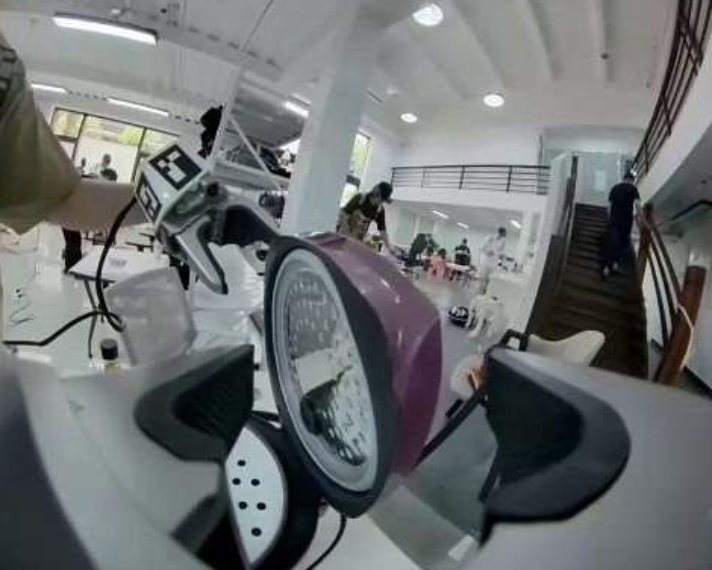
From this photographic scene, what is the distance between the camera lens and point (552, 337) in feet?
6.87

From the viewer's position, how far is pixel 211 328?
4.242ft

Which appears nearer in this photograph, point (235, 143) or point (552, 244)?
point (235, 143)

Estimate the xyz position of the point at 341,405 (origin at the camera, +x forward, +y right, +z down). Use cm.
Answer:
(18.1, -1.2, 9.9)

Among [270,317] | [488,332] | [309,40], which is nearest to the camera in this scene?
[270,317]

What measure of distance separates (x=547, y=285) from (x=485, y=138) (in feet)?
17.99

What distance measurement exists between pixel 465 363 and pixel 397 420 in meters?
1.09

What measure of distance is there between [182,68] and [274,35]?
175.6cm

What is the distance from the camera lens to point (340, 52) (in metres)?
0.86

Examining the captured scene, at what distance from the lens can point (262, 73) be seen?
1731 millimetres

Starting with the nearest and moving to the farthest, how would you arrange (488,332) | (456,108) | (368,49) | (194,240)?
(194,240) < (368,49) < (488,332) < (456,108)

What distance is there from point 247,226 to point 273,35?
2446mm

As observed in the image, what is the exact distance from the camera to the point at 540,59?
2400mm

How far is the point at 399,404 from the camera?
0.325ft

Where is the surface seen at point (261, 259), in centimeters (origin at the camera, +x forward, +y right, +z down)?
(263.6, -114.2, -27.5)

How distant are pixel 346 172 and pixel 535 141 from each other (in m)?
6.08

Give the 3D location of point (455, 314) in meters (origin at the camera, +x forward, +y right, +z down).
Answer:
(2.955, 1.329, 0.430)

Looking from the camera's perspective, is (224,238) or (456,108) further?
(456,108)

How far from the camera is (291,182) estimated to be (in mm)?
1157

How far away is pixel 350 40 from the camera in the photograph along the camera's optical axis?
0.84 meters

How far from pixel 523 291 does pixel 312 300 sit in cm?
271.3

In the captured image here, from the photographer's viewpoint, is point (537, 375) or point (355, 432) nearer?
point (537, 375)

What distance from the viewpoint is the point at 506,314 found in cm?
247.2
